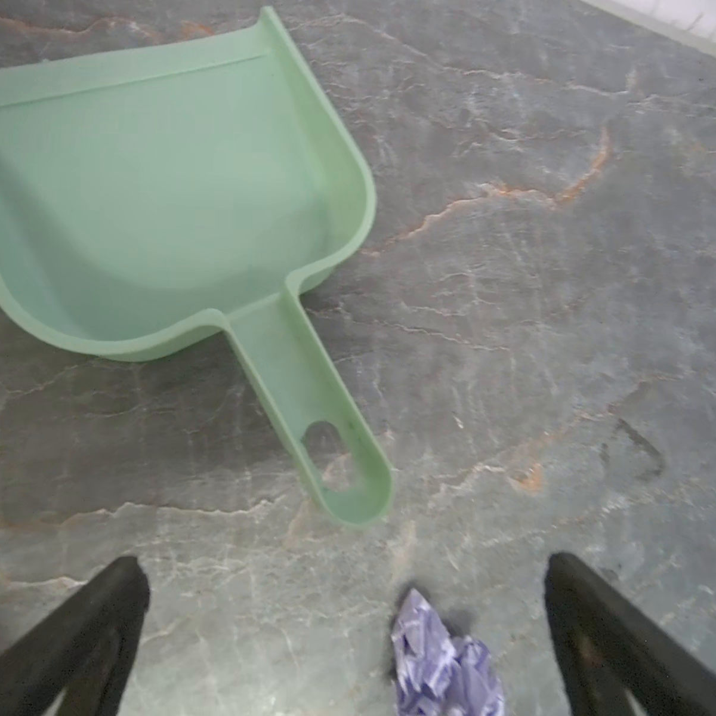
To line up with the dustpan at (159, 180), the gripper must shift left.
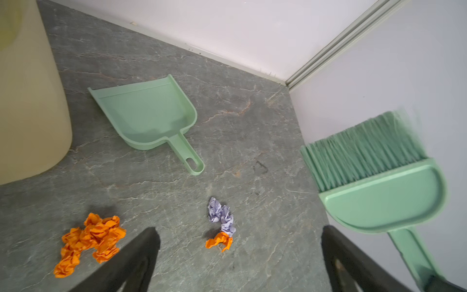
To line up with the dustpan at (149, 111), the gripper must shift left.
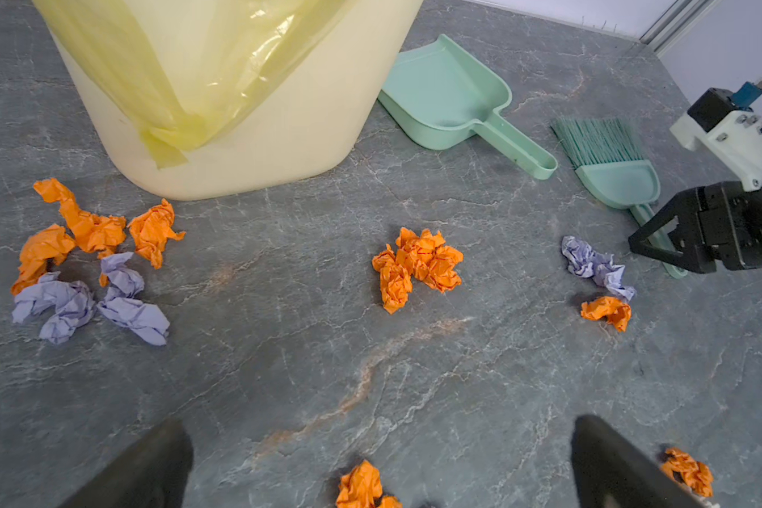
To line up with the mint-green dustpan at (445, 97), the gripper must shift right.
